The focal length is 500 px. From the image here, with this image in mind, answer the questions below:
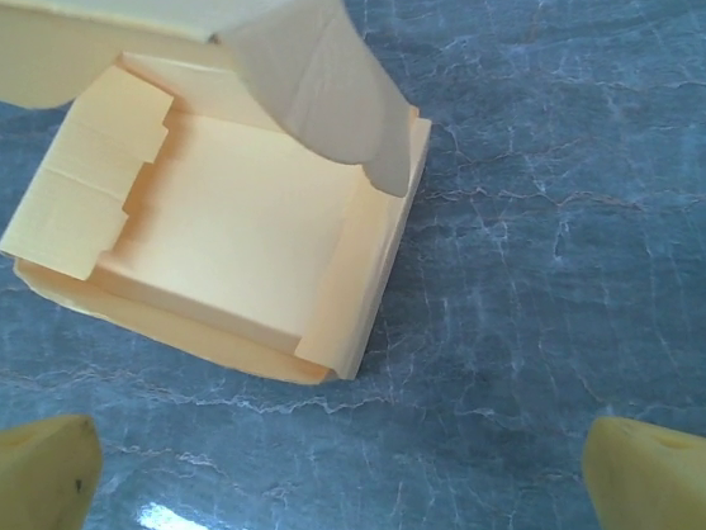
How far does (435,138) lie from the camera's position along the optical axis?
22.6cm

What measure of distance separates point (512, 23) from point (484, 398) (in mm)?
173

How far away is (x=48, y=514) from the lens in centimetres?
7.9

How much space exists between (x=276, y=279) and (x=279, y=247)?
0.58 inches

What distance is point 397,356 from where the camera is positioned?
0.205 metres

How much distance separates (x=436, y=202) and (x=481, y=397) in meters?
0.083

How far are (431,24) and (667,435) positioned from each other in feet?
0.712

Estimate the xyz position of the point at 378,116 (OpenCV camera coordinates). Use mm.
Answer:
(5, -31, 101)

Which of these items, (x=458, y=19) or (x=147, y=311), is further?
(x=458, y=19)

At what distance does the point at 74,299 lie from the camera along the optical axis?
0.657 feet

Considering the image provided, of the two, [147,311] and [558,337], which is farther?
[147,311]

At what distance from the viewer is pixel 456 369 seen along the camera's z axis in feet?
0.652

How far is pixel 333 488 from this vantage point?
0.642 feet

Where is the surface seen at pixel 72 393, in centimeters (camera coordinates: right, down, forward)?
(-13.0, 6.0, 22.7)

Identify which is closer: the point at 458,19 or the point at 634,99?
the point at 634,99

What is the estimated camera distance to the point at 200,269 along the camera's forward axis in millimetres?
228

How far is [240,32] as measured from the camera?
6.8 centimetres
